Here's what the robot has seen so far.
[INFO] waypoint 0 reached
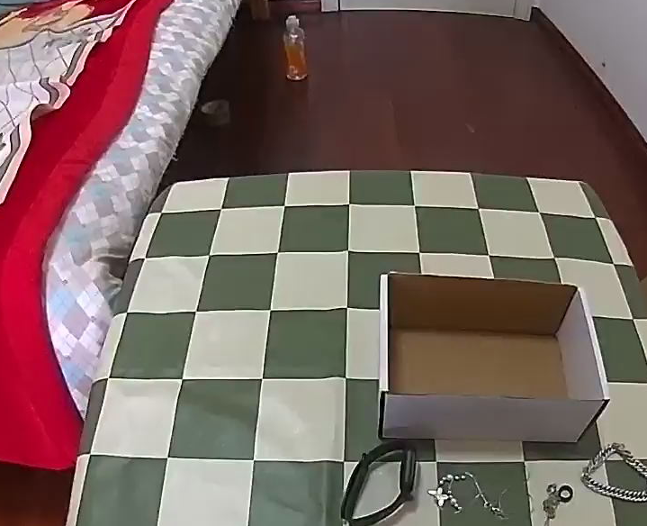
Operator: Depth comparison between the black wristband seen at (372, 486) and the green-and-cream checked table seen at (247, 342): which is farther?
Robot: The green-and-cream checked table.
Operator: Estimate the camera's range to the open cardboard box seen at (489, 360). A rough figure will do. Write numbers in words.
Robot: Four hundred eighty-seven millimetres.
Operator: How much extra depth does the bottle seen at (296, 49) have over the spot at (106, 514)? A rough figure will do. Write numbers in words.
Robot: One thousand three hundred eighty-one millimetres.
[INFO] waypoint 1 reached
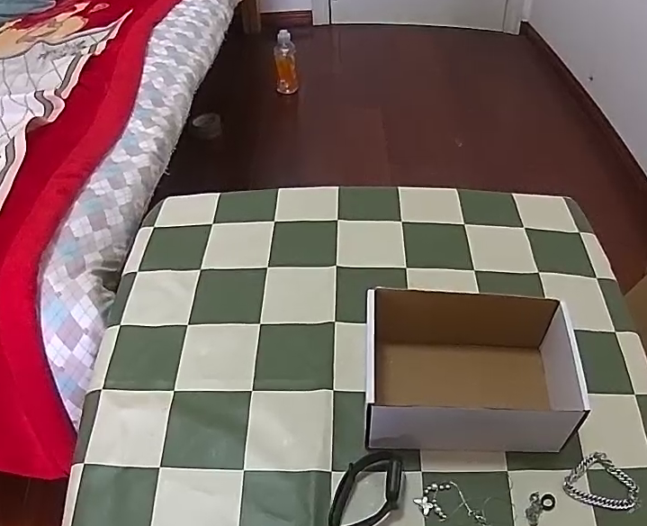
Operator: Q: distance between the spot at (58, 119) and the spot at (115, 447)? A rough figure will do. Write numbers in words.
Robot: Six hundred twenty-one millimetres.
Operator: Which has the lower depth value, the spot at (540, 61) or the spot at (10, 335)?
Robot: The spot at (10, 335).
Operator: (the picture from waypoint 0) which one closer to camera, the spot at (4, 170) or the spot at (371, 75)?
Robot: The spot at (4, 170).
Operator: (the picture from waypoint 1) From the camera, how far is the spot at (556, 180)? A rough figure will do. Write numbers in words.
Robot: One thousand five hundred ten millimetres.
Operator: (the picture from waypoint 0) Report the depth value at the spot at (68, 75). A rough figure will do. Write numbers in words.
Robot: Nine hundred five millimetres.
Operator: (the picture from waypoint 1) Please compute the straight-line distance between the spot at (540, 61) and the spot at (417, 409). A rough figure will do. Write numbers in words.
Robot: Two thousand one hundred ninety-nine millimetres.
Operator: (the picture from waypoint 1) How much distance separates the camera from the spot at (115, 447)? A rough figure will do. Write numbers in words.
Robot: Four hundred fifty-five millimetres.
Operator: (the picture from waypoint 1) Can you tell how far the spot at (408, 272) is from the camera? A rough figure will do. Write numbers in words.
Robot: Five hundred ninety-nine millimetres.
